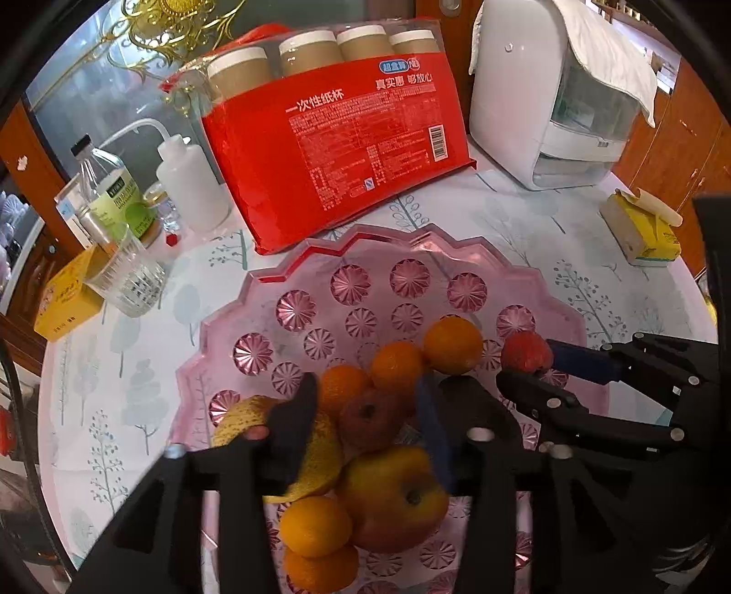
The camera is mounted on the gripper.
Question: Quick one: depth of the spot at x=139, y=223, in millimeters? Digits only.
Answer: 280

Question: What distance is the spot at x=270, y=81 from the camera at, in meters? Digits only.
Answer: 0.167

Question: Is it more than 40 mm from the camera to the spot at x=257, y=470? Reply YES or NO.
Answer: YES.

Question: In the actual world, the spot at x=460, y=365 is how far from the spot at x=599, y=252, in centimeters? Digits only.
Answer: 27.9

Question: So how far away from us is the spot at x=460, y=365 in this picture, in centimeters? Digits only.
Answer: 17.0

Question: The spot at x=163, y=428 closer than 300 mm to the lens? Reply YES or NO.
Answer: YES.

